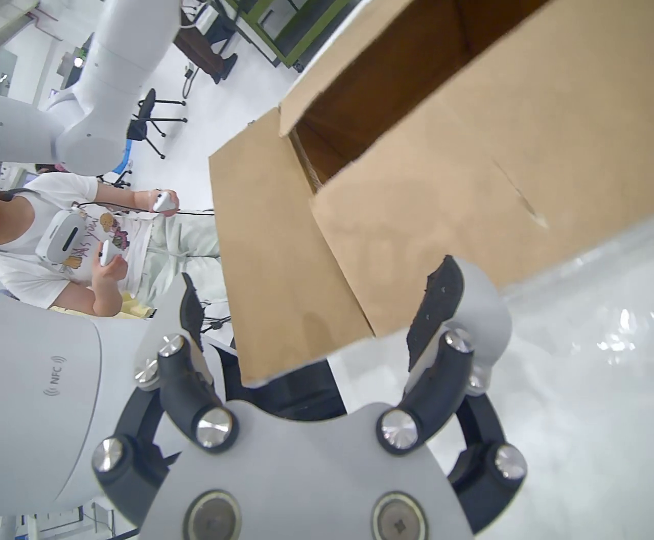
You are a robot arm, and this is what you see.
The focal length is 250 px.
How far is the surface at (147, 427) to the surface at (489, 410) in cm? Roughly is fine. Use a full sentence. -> In the real scene, the surface at (147, 427) and the surface at (489, 410) are separated by 11cm, point to point.
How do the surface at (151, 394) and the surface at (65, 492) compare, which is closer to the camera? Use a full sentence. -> Looking at the surface at (151, 394) and the surface at (65, 492), what sits nearer the lens is the surface at (151, 394).
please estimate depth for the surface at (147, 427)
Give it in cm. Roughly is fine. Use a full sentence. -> The distance from the camera to the surface at (147, 427) is 7cm.
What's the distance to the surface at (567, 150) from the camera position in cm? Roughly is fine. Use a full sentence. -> The depth of the surface at (567, 150) is 12cm.
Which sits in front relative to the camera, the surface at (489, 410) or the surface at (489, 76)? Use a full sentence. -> Between the surface at (489, 410) and the surface at (489, 76), the one that comes first in depth is the surface at (489, 410).
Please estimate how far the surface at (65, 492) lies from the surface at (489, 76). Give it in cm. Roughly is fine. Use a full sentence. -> The distance of the surface at (65, 492) from the surface at (489, 76) is about 50cm.
